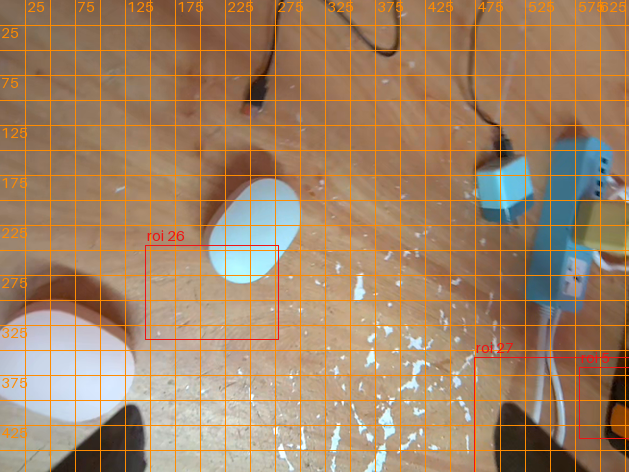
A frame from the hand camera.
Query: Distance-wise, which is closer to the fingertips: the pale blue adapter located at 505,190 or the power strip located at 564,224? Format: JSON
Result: {"result": "pale blue adapter"}
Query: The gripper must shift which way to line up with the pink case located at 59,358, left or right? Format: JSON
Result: {"result": "left"}
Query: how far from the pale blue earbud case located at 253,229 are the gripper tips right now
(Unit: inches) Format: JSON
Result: {"result_in": 4.6}
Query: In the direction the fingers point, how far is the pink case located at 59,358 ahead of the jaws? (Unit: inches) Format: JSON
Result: {"result_in": 2.2}
